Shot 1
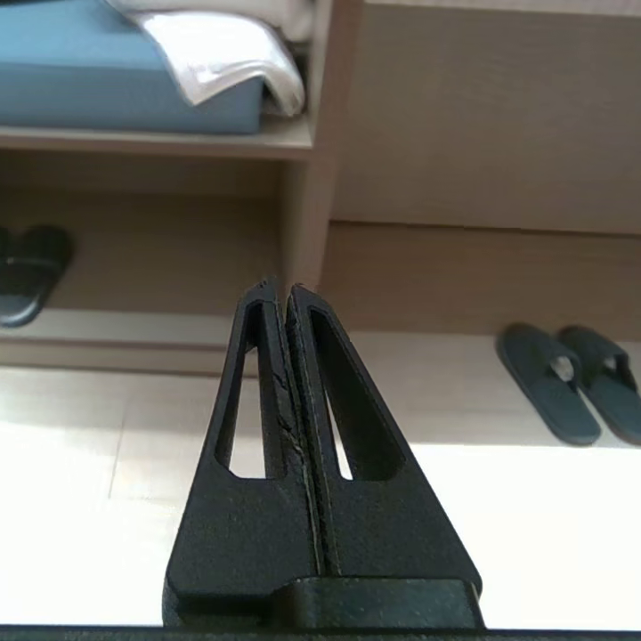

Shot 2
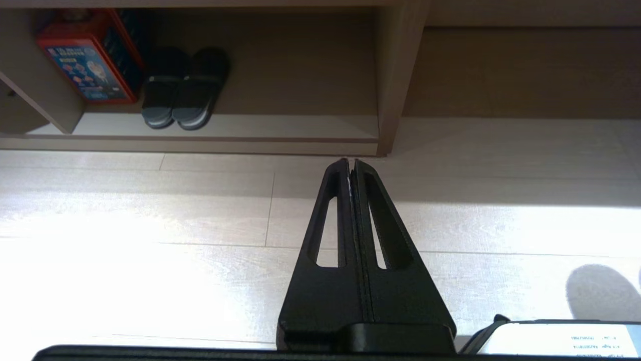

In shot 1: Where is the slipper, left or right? Right.
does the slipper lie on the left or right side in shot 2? Left.
